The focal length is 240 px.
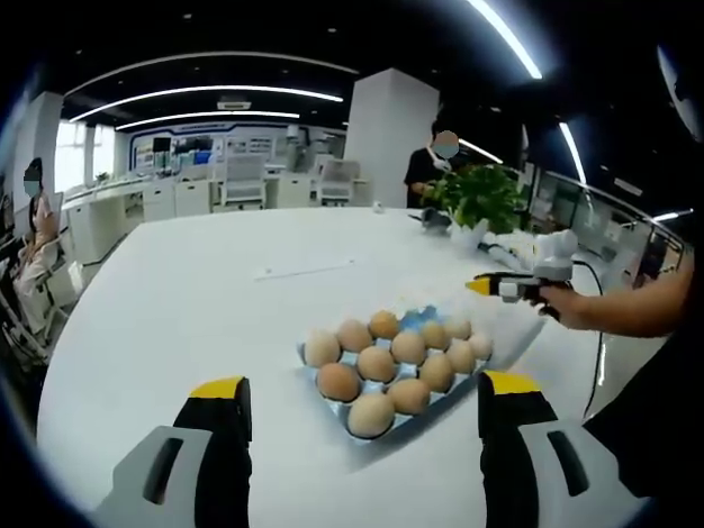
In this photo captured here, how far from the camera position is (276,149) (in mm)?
6322

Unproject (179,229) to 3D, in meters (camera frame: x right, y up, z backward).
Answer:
(-0.596, 0.119, -0.663)

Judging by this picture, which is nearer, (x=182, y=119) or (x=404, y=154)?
(x=404, y=154)

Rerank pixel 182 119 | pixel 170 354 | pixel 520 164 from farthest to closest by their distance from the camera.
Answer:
1. pixel 182 119
2. pixel 520 164
3. pixel 170 354

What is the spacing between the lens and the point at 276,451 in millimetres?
164

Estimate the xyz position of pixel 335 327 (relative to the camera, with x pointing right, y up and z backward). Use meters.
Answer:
(-0.025, -0.095, -0.350)

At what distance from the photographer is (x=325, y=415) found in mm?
213

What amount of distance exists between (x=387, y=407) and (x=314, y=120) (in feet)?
23.053

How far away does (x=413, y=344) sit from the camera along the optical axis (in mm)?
259

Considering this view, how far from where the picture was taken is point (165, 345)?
0.808 feet

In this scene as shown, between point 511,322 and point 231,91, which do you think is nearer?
point 511,322

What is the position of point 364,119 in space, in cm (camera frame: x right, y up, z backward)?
(17.9, 220.2, -317.4)

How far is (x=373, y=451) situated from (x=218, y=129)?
294.15 inches

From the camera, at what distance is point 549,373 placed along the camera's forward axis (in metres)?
0.259

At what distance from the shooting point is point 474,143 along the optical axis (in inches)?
151.87

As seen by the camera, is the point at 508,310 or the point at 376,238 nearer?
the point at 508,310

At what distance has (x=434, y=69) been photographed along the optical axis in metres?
2.410

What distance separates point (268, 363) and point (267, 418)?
80mm

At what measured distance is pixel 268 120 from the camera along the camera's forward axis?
5538 mm

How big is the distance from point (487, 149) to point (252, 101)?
18.567ft

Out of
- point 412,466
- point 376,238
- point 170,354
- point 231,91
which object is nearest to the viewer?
point 412,466

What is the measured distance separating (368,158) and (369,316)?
324.1 centimetres

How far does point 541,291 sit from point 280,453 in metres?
0.386
